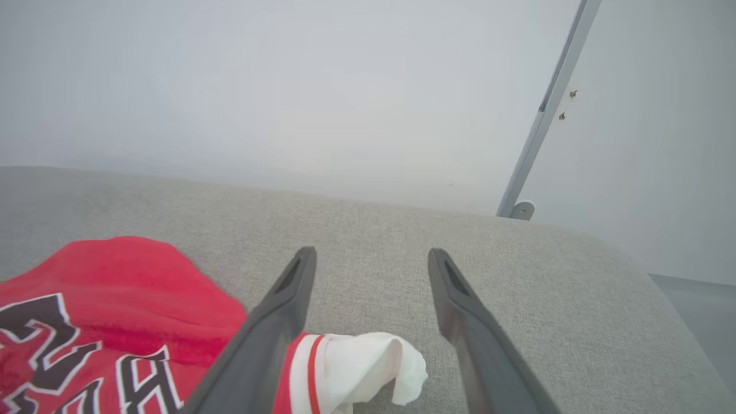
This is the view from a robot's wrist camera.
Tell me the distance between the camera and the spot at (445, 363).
8.5 inches

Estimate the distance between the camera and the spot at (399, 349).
6.0 inches

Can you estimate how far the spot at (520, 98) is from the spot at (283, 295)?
19.2 inches

